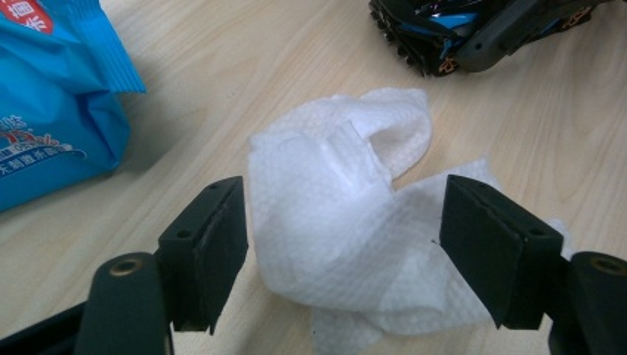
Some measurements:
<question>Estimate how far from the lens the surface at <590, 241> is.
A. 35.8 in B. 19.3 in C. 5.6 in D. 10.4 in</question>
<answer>C</answer>
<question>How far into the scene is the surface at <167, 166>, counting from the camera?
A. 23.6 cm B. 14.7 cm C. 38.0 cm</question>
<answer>B</answer>
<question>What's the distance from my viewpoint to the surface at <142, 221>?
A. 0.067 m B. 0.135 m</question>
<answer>B</answer>
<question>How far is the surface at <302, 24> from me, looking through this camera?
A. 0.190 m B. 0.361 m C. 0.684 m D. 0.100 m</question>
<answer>A</answer>
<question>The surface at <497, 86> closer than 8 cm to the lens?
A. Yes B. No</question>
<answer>B</answer>
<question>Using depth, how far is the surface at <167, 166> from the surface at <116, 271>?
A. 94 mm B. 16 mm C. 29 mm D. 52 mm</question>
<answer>A</answer>
